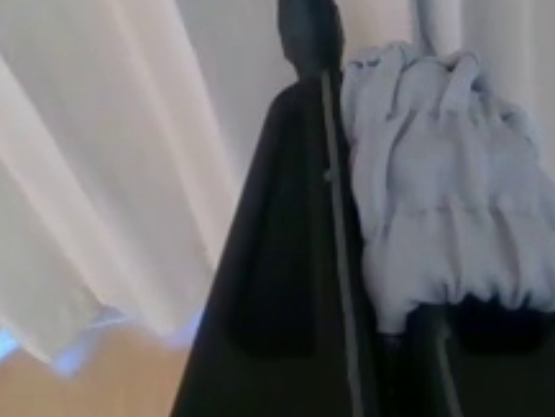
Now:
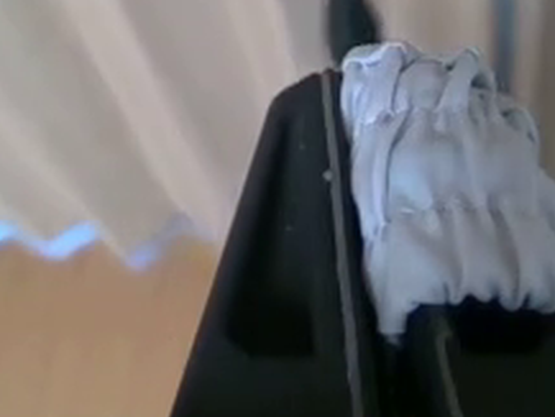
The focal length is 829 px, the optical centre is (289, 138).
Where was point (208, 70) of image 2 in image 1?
[118, 136]
